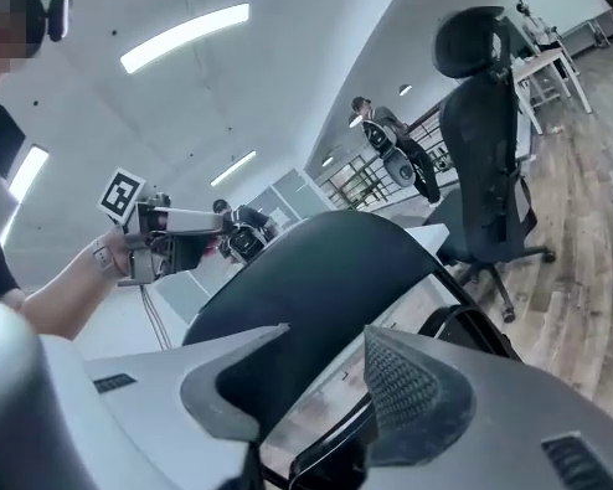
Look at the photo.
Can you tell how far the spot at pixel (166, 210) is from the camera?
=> 0.25 m
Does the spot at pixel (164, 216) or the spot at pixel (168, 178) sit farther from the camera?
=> The spot at pixel (168, 178)
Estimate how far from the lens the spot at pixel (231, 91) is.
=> 2.62 m
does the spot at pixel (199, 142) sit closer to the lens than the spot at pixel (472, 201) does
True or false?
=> False
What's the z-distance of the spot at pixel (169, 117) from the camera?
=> 2.29 m
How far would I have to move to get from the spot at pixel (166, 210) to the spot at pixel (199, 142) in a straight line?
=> 4.13 m
